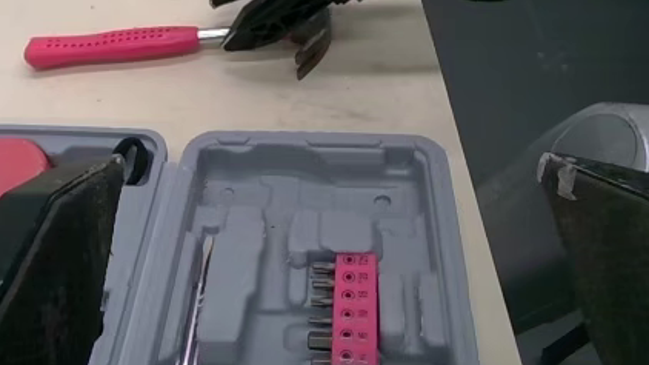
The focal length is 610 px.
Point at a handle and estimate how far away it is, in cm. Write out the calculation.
Pixel: (123, 45)
Edges: (24, 54), (199, 39)
Size in the image = √((199 − 24)² + (54 − 39)²) = 176 px
True size ≈ 10.1 cm
Distance from the camera = focal length × true size / size in the image = 610 × 10.1 / 176 = 35.0 cm
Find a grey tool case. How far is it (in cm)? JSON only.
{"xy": [285, 199], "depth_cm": 26.5}
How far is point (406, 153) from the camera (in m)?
0.27
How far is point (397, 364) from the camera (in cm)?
21.4
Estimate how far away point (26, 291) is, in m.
0.07
